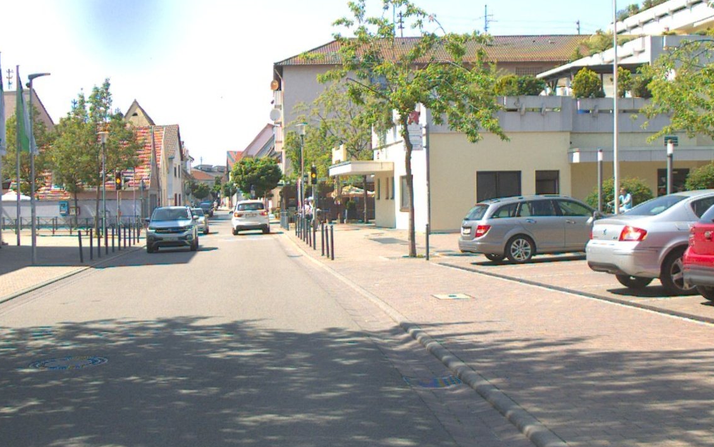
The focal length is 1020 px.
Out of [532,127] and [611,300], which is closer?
[611,300]

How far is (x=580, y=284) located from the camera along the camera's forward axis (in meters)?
16.7

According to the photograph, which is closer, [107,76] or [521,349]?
[521,349]

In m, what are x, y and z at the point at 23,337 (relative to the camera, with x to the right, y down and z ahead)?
(-3.85, 1.25, 11.64)

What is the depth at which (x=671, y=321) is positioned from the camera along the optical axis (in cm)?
1160

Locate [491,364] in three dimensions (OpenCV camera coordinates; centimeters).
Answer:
(122, 122, 941)

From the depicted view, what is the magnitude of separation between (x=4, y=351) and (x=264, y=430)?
16.0ft

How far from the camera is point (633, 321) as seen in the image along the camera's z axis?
1175 cm

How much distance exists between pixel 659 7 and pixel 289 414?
50354mm

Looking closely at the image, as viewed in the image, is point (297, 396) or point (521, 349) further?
point (521, 349)

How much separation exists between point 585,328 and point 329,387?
4.03 metres

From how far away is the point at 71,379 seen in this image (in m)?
8.76

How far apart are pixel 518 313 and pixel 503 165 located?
29804mm

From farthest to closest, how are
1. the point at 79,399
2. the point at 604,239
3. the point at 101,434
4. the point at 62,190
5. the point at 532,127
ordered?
the point at 62,190 > the point at 532,127 > the point at 604,239 > the point at 79,399 > the point at 101,434

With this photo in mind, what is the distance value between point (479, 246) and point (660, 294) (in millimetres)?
8758

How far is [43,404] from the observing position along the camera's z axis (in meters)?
7.63

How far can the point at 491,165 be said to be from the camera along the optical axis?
4218 cm

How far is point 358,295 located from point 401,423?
9252 millimetres

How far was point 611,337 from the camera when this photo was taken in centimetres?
1075

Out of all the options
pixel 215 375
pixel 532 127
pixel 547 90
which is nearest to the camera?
pixel 215 375

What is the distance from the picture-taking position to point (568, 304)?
13680 mm

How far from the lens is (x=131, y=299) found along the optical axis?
15518mm

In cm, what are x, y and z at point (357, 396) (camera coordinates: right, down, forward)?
(0, 128, 798)
